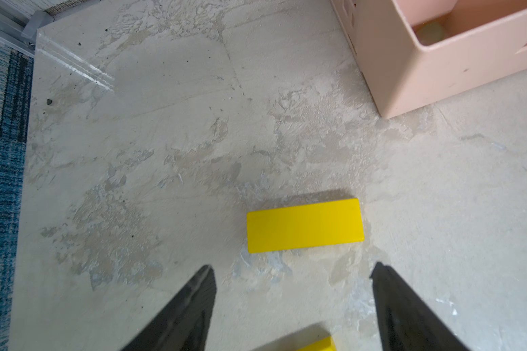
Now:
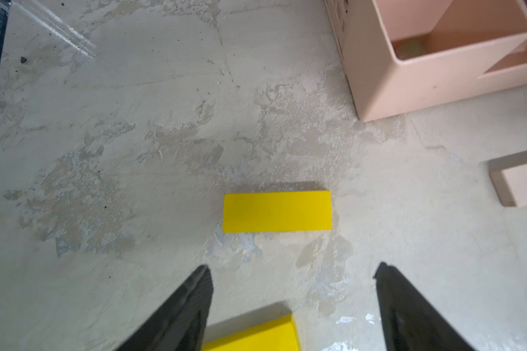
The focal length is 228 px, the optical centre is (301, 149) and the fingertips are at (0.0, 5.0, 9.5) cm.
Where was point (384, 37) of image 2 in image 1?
[403, 23]
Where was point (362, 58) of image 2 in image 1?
[379, 50]
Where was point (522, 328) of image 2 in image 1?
out of view
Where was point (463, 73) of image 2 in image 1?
[499, 50]
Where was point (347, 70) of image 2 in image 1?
[362, 66]
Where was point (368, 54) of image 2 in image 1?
[386, 45]
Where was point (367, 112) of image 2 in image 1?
[390, 107]
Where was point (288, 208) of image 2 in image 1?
[314, 221]
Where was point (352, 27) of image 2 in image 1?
[363, 20]
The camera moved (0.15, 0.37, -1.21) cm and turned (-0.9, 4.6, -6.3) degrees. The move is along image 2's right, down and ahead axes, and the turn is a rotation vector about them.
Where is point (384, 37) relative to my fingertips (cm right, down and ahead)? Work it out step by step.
In image 1: (403, 23)
Lens distortion: small
Corrected for the turn = (403, 23) rotated by (0.9, -4.6, 6.3) degrees = (395, 33)
Shift in x = 395 − 384 = 11 px
Pixels from centre = 395 − 301 = 94 px
Depth = (focal length × move right − pixels from centre × move ahead) / shift = (228 × 0.15 − 94 × (-1.21)) / 11 = (34.2 − (-113.74)) / 11 = 147.94 / 11 = 13.4 cm
Right of the camera ≈ 4.9 cm
Down from the camera ≈ -6.3 cm
From the fingertips = (right, down, depth) − fingertips = (4.9, -6.3, 13.4) − (0.0, 5.0, 9.5) = (4.9, -11.3, 3.9) cm
If I closed now, would that point be between the fingertips? no
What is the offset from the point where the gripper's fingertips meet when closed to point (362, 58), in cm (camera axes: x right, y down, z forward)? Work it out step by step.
In image 1: (379, 50)
Lens distortion: small
Corrected for the turn = (379, 50) rotated by (0.9, -4.6, 6.3) degrees = (370, 56)
Shift in x = 370 − 362 = 8 px, too small to triangulate
Depth ≈ 17.5 cm
Right of the camera ≈ 4.7 cm
Down from the camera ≈ -6.6 cm
From the fingertips = (right, down, depth) − fingertips = (4.7, -6.6, 17.5) − (0.0, 5.0, 9.5) = (4.7, -11.6, 8.0) cm
If I closed now, would that point be between the fingertips? no
